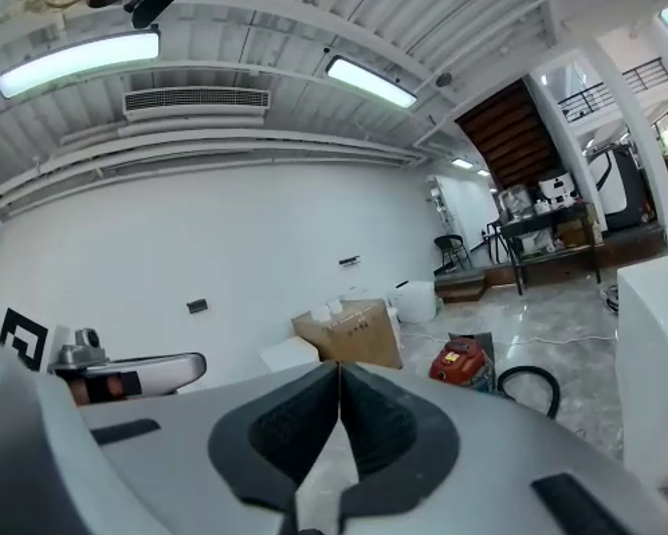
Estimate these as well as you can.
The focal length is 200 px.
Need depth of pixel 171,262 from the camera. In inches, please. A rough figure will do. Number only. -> 63
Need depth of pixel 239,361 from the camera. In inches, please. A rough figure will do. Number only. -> 69
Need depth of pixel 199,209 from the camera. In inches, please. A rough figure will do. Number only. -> 71
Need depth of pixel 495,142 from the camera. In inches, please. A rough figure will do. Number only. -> 103
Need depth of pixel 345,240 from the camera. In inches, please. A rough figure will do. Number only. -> 104
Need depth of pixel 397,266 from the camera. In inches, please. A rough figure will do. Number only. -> 120
